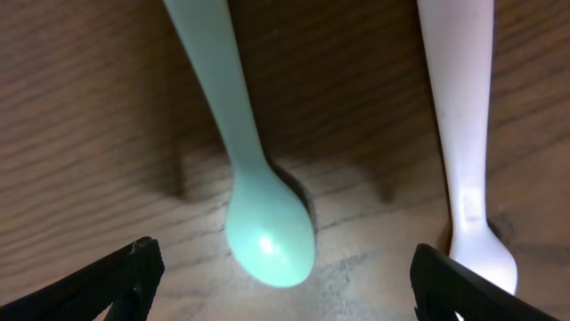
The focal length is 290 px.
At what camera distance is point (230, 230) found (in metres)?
0.117

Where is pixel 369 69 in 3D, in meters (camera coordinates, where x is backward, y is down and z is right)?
(-0.100, -0.031, 0.030)

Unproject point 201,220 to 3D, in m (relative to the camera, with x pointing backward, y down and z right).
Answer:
(-0.120, 0.025, -0.033)

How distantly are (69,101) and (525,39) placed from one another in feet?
0.528

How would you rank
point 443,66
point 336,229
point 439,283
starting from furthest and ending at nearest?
point 336,229
point 443,66
point 439,283

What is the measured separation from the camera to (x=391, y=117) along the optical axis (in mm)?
105

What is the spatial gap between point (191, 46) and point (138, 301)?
83 mm

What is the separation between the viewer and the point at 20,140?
111 millimetres

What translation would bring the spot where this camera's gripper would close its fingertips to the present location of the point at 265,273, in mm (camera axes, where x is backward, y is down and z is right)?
(-24, 12, -7)

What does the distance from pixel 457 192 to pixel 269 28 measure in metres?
0.093

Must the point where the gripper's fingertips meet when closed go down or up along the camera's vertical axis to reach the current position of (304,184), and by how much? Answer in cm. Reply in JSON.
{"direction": "up", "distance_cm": 2.5}

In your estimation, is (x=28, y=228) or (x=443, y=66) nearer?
(x=443, y=66)

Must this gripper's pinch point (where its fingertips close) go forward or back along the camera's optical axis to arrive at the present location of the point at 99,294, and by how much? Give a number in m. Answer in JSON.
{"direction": "back", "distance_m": 0.026}

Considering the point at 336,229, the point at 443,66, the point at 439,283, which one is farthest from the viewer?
the point at 336,229

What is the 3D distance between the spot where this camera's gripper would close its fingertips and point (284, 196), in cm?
2.7

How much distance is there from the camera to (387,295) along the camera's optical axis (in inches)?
5.05

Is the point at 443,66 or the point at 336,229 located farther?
the point at 336,229

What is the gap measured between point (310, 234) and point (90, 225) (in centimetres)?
9.3

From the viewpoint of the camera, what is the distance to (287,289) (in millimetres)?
129

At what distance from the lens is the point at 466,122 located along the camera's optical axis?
102 millimetres

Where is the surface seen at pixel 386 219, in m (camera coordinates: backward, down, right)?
(-0.117, 0.025, 0.042)

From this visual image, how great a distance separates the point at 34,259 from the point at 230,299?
0.089 metres

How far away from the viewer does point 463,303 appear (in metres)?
0.067

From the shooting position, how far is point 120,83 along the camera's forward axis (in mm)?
104

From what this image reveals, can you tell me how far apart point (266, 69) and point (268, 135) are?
23 mm

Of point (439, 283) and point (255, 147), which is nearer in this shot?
point (439, 283)

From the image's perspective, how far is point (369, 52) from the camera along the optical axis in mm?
98
